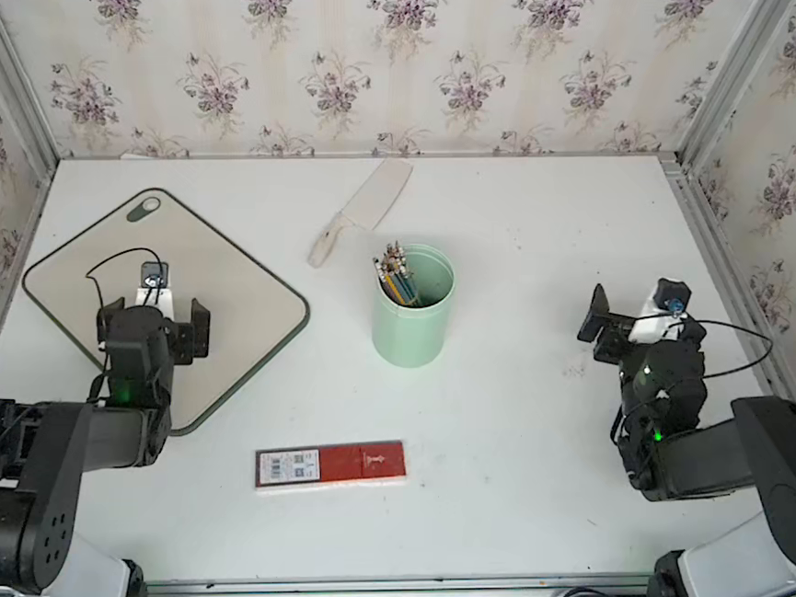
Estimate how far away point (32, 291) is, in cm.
103.4
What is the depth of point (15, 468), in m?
0.512
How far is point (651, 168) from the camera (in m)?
1.234
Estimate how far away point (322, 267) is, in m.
1.069
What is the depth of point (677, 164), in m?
1.270
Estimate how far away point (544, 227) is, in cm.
112.9
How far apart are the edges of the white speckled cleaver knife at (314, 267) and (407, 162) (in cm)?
28.7
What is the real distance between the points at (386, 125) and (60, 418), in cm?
85.0
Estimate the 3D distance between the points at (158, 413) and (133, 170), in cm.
61.9
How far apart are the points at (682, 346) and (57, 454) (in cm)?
70.5
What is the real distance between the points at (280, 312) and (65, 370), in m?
0.386
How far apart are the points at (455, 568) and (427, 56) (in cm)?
76.5
